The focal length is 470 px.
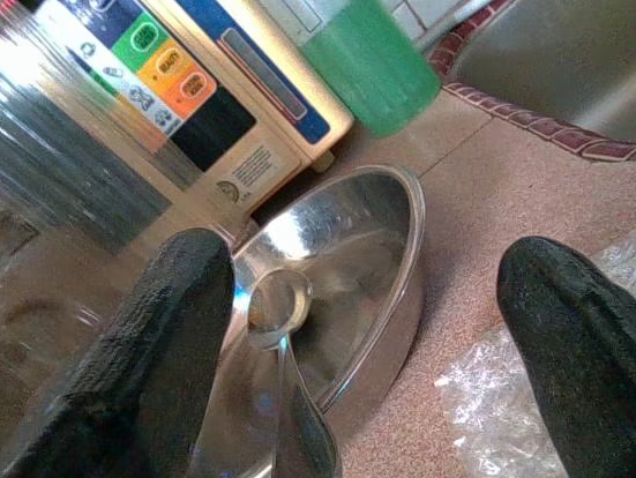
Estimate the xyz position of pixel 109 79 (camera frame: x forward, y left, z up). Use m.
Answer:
(0.297, 0.133, 0.102)

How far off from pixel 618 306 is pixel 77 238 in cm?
28.6

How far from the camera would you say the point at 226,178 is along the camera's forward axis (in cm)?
32.8

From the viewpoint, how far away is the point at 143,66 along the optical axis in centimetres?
29.4

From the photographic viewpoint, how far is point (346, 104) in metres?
0.317

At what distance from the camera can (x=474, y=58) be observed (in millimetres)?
375

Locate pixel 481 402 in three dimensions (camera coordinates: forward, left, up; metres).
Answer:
(0.104, -0.037, -0.037)

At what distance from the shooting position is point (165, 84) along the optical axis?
0.300m

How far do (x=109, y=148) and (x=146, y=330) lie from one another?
0.816 ft

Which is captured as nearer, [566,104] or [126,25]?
[126,25]

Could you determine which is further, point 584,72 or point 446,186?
point 584,72

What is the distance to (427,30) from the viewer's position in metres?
0.458

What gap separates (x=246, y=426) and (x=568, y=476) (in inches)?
5.52

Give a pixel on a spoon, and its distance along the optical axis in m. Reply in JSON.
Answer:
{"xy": [279, 321], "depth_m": 0.217}

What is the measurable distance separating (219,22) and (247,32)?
1.8 cm

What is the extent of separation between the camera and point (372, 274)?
7.95 inches

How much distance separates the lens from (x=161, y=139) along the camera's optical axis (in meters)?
0.306
